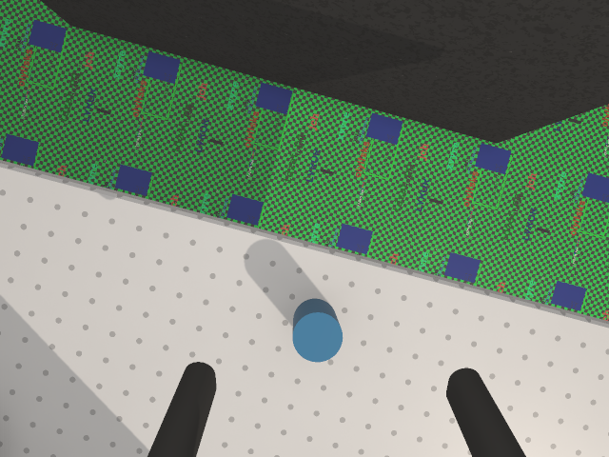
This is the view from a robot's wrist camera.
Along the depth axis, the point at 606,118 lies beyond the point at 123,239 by 763 millimetres.
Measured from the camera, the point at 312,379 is 214 millimetres away.
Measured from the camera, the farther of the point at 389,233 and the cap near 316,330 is the point at 389,233.
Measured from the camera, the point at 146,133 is 952 millimetres away.
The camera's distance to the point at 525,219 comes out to 978 millimetres.
